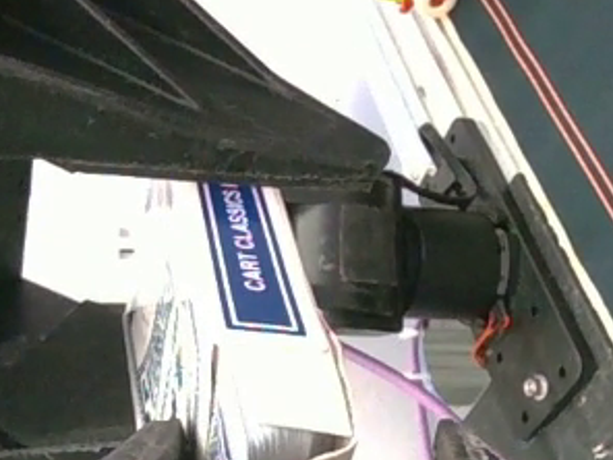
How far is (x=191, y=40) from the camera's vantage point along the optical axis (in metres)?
0.184

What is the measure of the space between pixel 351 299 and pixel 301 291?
0.308 metres

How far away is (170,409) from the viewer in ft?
0.518

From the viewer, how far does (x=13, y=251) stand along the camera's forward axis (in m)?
0.217

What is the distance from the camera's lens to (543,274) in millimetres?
474

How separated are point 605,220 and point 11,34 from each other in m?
0.341

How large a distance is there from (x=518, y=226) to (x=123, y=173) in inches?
14.72

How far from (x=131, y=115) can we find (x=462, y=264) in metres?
0.355

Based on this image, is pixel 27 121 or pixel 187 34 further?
pixel 187 34

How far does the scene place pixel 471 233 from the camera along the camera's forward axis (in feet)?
1.606

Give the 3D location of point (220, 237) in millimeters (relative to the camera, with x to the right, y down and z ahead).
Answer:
(-14, 1, 146)

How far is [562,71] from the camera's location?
0.486 m

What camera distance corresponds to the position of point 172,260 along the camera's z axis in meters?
0.163

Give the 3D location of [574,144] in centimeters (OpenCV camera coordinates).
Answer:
(13.9, -4.4, 47.0)

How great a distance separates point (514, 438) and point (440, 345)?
0.089 metres

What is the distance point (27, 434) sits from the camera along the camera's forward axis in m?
0.186

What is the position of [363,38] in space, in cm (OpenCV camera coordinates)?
(4.5, -15.0, 73.3)

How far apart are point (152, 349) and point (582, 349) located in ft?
1.024

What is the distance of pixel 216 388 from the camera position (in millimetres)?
126
